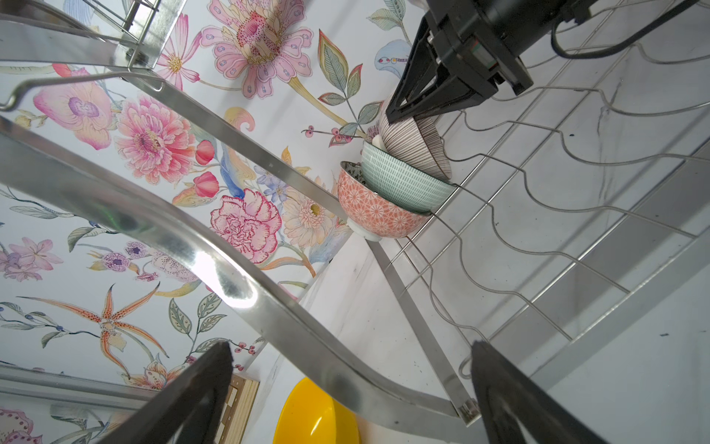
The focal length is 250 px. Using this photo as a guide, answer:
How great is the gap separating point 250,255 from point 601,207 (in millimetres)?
508

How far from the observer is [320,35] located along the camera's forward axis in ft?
1.259

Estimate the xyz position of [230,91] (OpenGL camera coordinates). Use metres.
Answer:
(-0.186, 0.179, -0.385)

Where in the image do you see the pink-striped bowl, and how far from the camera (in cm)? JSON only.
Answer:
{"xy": [417, 148], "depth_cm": 23.3}

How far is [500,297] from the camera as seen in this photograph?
0.221m

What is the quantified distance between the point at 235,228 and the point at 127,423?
0.446 metres

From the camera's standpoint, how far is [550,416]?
0.061 metres

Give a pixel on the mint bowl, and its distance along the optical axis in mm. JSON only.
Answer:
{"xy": [399, 180], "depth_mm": 237}

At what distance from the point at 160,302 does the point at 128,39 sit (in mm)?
442

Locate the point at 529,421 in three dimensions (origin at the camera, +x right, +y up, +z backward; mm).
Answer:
(47, -51, -66)

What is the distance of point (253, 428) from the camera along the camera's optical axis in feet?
1.390

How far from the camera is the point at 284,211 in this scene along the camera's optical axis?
1.584 ft

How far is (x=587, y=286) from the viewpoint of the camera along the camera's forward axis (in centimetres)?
18.0

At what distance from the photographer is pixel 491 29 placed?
15.5cm

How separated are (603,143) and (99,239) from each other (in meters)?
0.681

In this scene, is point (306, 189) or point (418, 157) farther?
point (306, 189)

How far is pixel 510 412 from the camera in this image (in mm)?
77

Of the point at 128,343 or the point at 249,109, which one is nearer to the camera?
the point at 249,109

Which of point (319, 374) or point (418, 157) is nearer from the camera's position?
point (319, 374)
